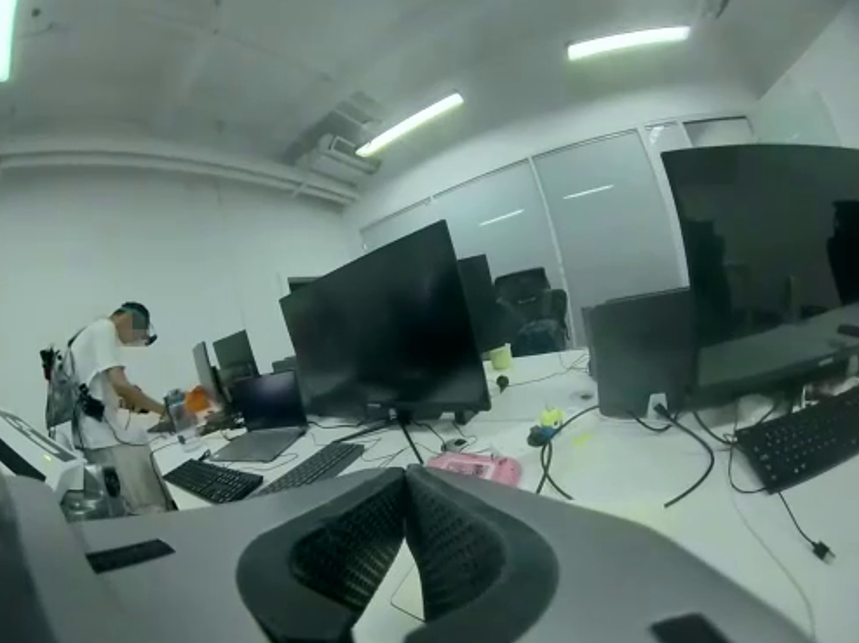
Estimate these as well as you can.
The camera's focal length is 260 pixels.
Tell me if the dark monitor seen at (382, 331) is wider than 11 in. yes
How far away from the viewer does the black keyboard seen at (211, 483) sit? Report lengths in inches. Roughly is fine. That's 23 in.
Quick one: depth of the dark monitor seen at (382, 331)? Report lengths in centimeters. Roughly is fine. It's about 61 cm away.
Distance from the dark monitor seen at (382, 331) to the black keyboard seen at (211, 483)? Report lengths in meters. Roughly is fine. Around 0.63 m, point to point.
